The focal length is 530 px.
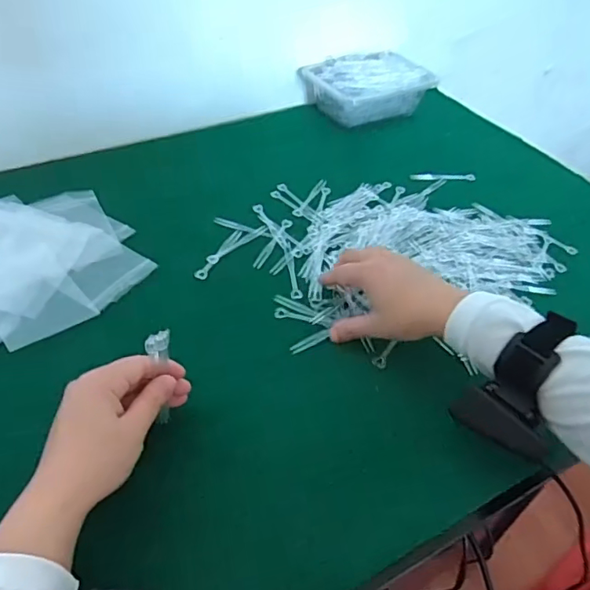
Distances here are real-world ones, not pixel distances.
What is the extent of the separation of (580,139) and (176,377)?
4.149ft

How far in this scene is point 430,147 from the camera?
2.508 ft

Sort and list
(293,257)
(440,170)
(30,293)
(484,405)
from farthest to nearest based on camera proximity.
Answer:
(440,170) → (293,257) → (30,293) → (484,405)

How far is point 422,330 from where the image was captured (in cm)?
43.3

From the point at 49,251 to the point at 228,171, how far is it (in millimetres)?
241

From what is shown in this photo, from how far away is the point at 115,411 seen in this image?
0.355 metres

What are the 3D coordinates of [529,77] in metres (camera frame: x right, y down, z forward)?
(0.499, -0.463, 1.131)

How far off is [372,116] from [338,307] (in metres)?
0.360

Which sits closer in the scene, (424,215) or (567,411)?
(567,411)

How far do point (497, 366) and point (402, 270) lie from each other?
0.107 meters

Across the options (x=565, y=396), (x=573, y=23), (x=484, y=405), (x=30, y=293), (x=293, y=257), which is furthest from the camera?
(x=573, y=23)

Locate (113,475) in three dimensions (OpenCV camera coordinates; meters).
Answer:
(-0.118, 0.117, 0.344)

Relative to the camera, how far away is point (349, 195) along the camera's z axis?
646 mm

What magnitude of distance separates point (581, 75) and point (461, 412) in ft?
3.468

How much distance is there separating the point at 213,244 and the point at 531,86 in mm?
912

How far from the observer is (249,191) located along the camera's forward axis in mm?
644

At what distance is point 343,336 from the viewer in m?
0.482

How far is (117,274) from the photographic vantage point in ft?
1.733

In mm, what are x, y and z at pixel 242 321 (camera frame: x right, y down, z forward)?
(-51, 26, 517)

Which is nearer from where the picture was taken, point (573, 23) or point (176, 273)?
point (176, 273)

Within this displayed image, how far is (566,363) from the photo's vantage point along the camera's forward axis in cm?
35.3

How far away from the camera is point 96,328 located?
0.493 meters

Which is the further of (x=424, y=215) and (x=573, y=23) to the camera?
(x=573, y=23)
